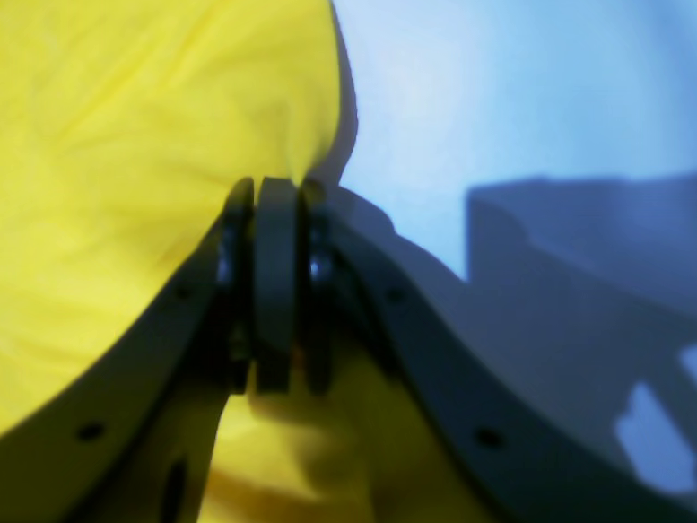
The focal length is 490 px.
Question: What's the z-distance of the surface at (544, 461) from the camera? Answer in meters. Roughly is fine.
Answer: ~0.06 m

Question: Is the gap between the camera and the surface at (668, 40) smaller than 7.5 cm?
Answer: no

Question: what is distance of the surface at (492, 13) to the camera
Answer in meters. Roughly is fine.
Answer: ~0.14 m

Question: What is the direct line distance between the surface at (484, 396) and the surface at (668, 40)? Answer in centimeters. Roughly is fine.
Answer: ~11 cm

